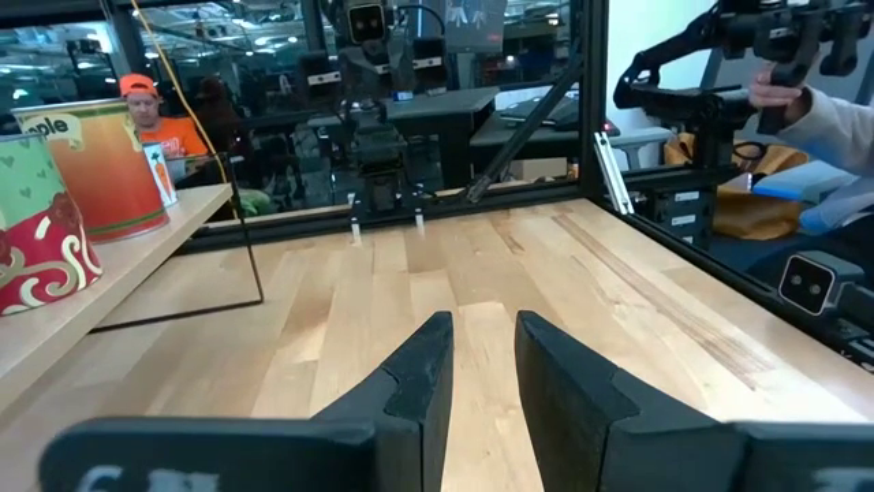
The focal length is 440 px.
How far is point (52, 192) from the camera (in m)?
0.233
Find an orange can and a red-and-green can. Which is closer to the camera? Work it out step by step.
Orange can: pixel (120, 171), depth: about 32.3 cm
Red-and-green can: pixel (41, 246), depth: about 22.8 cm
Depths: 22.8 < 32.3
Answer: red-and-green can
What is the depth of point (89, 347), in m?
0.479
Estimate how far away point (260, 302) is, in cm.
53.8
